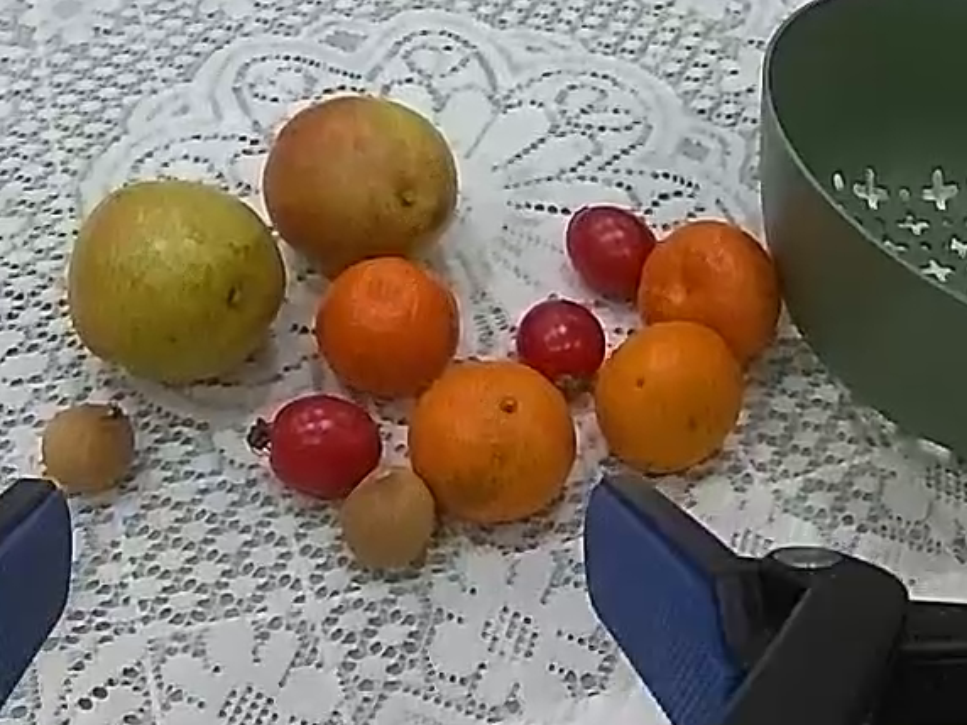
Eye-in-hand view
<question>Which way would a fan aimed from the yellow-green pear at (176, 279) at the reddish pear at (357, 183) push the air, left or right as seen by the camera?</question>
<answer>right</answer>
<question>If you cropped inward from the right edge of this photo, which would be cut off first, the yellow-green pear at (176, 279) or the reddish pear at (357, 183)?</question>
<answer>the reddish pear</answer>
